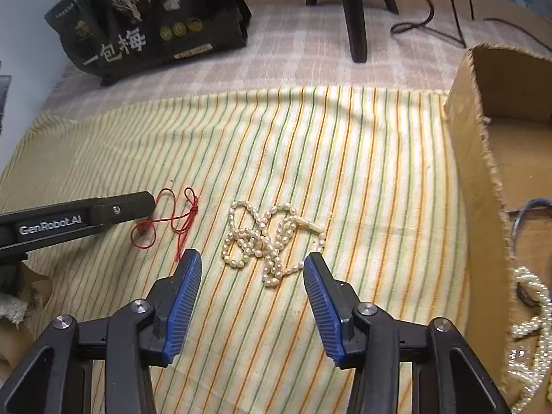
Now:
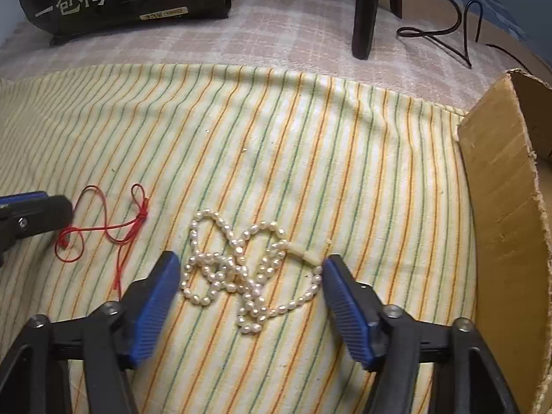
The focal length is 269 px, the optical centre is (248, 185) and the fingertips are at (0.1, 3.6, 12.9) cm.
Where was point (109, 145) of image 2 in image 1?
[166, 163]
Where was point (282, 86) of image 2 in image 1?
[290, 101]
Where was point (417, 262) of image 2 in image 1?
[406, 226]
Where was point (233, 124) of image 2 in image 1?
[255, 136]
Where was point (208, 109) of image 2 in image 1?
[237, 127]
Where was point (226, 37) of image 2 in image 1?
[246, 65]
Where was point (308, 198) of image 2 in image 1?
[313, 184]
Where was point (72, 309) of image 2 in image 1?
[143, 285]
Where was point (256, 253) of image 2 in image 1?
[276, 227]
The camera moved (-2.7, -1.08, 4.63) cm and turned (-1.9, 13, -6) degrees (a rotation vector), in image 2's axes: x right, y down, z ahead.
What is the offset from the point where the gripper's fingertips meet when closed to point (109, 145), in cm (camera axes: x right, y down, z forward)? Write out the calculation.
Same point in image 1: (166, 163)
Lens distortion: too large to triangulate
Depth ≈ 15.0 cm
Right of the camera ≈ -8.7 cm
Down from the camera ≈ -2.5 cm
Offset = (right, down, depth) − fingertips = (-8.7, -2.5, 15.0) − (0.1, 3.6, 12.9) = (-8.8, -6.1, 2.1) cm
Between the fingers? no
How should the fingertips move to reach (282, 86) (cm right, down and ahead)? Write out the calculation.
Same point in image 1: (290, 101)
Lens distortion: small
Without the rotation = (290, 101) rotated by (1.9, -13, 6) degrees = (238, 94)
Parallax in x = 238 − 282 = -44 px
Pixels from centre = 238 − 248 = -10 px
Depth = (focal length × move right − pixels from centre × move ahead) / parallax = (269 × (-2.7) − (-10) × 4.63) / (-44) = (-726.3 − (-46.3)) / (-44) = -680 / (-44) = 15.5 cm
Right of the camera ≈ 2.1 cm
Down from the camera ≈ -6.0 cm
Offset = (right, down, depth) − fingertips = (2.1, -6.0, 15.5) − (0.1, 3.6, 12.9) = (2.0, -9.6, 2.6) cm
Between the fingers? no
